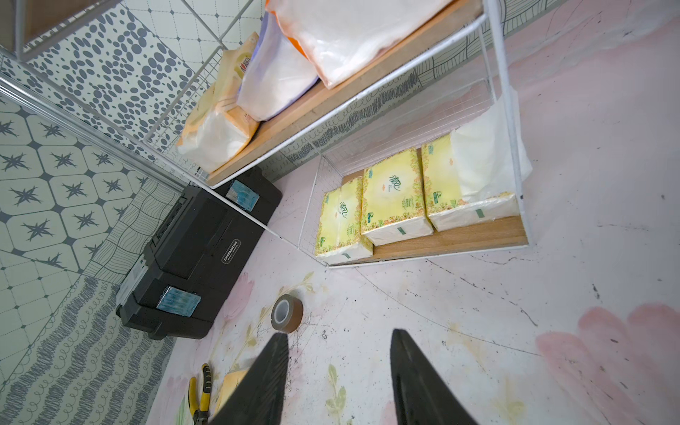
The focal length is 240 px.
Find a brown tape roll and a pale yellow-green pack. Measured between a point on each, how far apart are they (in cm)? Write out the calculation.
Brown tape roll: at (287, 312), depth ≈ 41.7 cm
Pale yellow-green pack: at (393, 207), depth ≈ 33.0 cm
Offset in the image plane ≈ 23.8 cm
Depth offset = 41.7 − 33.0 = 8.7 cm
Distance = √(offset in the image plane² + depth offset²) = √(23.8² + 8.7²) = 25.3 cm
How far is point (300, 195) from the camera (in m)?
0.629
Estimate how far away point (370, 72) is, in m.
0.149
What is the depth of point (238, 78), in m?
0.230
